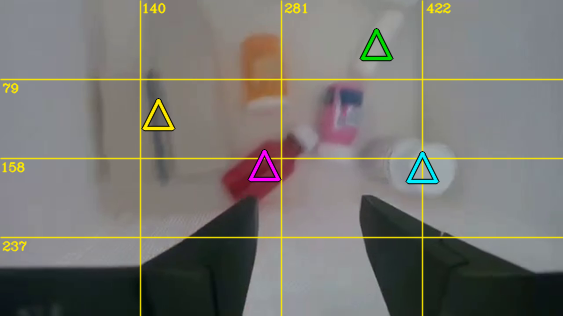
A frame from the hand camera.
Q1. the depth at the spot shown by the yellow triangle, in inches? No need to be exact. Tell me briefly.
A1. That's 11 inches.

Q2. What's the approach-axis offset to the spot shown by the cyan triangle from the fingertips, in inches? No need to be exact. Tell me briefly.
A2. Roughly 5 inches.

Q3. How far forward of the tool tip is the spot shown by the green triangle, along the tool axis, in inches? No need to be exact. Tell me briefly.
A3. 9 inches from the fingertips.

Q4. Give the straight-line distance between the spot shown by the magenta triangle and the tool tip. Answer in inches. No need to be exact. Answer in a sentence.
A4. The spot shown by the magenta triangle is 7 inches away.

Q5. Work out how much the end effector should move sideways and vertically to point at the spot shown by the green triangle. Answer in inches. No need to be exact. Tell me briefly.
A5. The offset is 4 inches right and 2 inches up.

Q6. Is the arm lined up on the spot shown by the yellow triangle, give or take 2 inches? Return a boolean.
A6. False

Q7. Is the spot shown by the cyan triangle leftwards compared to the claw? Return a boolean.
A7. False

